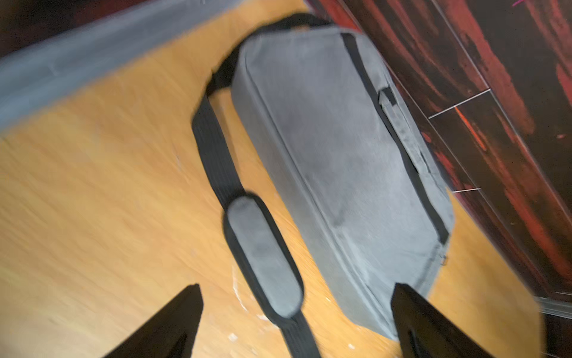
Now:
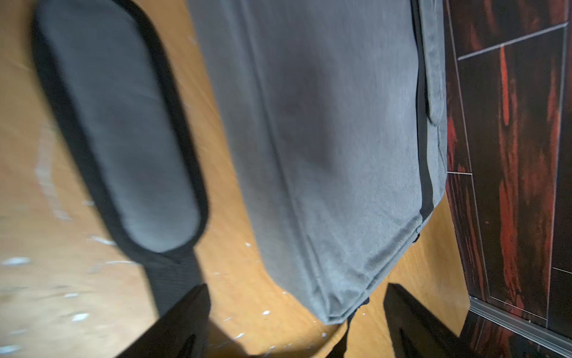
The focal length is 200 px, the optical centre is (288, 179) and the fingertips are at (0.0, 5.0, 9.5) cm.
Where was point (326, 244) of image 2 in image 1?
[379, 287]
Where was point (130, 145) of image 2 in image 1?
[265, 261]
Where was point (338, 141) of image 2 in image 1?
[366, 225]
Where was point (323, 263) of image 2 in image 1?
[380, 300]
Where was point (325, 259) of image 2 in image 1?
[381, 297]
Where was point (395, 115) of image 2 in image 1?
[395, 190]
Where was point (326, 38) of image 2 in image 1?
[342, 178]
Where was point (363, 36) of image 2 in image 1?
[362, 163]
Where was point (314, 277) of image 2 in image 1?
[378, 310]
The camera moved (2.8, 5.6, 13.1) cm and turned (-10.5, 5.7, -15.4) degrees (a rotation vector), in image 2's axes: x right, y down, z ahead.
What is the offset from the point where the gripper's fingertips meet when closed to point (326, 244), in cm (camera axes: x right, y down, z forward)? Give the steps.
In image 1: (379, 287)
Lens distortion: small, but non-square pixels can throw off triangulation
Depth by eye ≈ 15.6 cm
Right of the camera ≈ 3.0 cm
Down from the camera ≈ 4.8 cm
From the fingertips = (right, down, depth) - fingertips = (3.0, 4.8, 15.6) - (0.0, 5.0, 9.5) = (3.0, -0.2, 6.1) cm
Between the fingers? no
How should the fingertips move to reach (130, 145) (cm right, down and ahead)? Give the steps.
In image 1: (265, 261)
Lens distortion: small
Corrected for the turn = (265, 261) rotated by (10.5, -5.7, 15.4) degrees = (231, 211)
Shift in x = 231 - 130 = 101 px
Pixels from centre = 231 - 288 = -57 px
Depth = (focal length * move right - pixels from centre * move ahead) / shift = (200 * 2.8 - (-57) * 13.1) / 101 = (560 - (-746.7)) / 101 = 1306.7 / 101 = 12.9 cm
Right of the camera = (x - centre x) * depth / focal length = (130 - 288) * 12.9 / 200 = -10.2 cm
Down from the camera = (y - centre y) * depth / focal length = (145 - 179) * 12.9 / 200 = -2.2 cm
From the fingertips = (right, down, depth) - fingertips = (-10.2, -2.2, 12.9) - (0.0, 5.0, 9.5) = (-10.2, -7.2, 3.4) cm
Between the fingers? no
